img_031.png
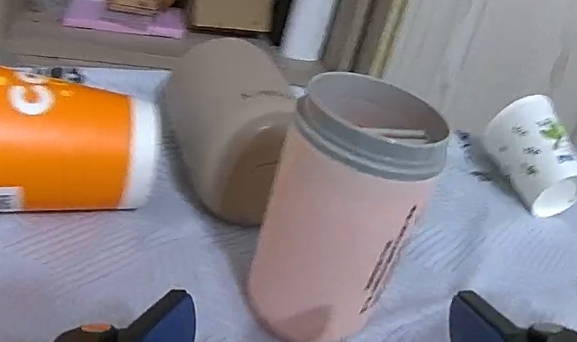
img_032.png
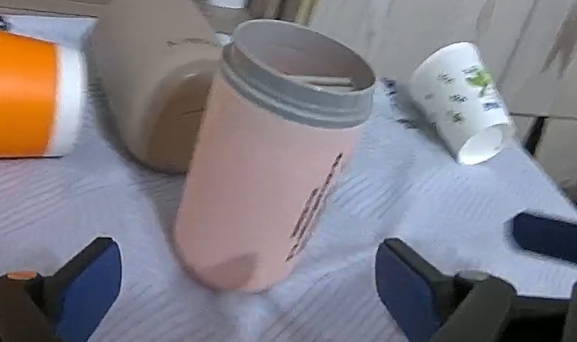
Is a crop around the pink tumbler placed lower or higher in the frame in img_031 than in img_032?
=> lower
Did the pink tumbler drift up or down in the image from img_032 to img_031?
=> down
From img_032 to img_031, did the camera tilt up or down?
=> up
